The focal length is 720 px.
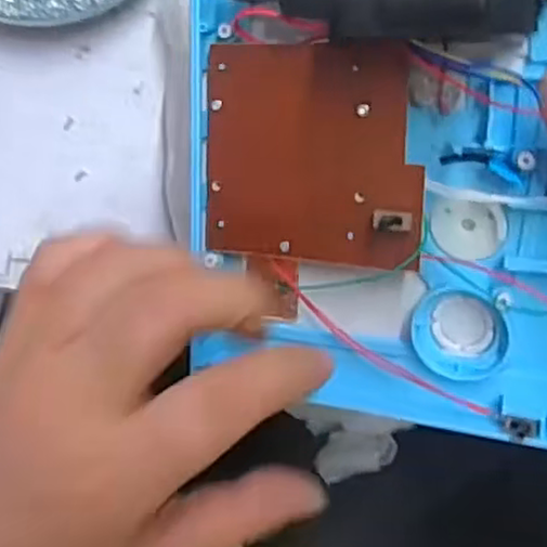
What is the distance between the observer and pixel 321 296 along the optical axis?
0.26 meters

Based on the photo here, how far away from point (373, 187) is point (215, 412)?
0.09m

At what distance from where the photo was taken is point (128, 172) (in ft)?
1.16

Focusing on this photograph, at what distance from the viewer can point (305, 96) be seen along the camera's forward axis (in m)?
0.23

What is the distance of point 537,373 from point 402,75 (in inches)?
4.10

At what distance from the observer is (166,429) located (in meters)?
0.20

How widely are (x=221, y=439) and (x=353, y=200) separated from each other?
0.09m

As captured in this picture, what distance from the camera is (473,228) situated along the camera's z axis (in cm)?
23.7

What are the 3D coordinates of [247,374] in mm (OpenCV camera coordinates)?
(-8, 27, 208)

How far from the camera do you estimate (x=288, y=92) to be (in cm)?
23.4

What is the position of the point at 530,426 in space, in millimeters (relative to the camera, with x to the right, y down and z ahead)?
(77, 45, 232)

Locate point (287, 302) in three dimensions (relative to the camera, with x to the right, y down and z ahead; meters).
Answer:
(0.004, 0.009, 0.264)

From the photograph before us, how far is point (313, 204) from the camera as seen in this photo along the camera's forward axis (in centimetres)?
24.3

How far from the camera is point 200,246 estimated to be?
25.8cm

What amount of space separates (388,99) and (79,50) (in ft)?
0.63

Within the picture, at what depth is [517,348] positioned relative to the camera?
244 millimetres
